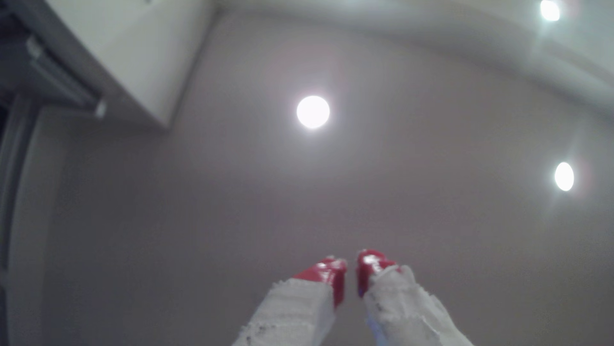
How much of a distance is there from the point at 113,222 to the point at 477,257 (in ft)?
4.518

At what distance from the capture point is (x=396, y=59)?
1.451 metres

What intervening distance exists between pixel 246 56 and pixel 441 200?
0.905 metres

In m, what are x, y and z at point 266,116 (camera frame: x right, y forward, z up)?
(-0.200, 1.392, 0.231)

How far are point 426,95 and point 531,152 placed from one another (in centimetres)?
50.6

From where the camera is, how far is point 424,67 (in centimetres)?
145.2

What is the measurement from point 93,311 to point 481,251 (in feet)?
5.061

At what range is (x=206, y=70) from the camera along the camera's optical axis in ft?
4.643

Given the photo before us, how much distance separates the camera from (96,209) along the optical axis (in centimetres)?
131.7

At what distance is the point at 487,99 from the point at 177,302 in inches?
55.98

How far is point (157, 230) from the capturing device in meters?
1.313

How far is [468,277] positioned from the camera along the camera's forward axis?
1.313 m

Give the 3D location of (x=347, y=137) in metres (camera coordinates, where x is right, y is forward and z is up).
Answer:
(0.086, 1.388, 0.154)

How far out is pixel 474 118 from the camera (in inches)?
56.01

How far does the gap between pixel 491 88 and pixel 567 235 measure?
0.710m

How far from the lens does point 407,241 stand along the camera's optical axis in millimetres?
1331

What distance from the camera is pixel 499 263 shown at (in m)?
1.327

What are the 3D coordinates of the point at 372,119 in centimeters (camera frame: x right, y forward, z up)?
(17.9, 140.1, 22.0)
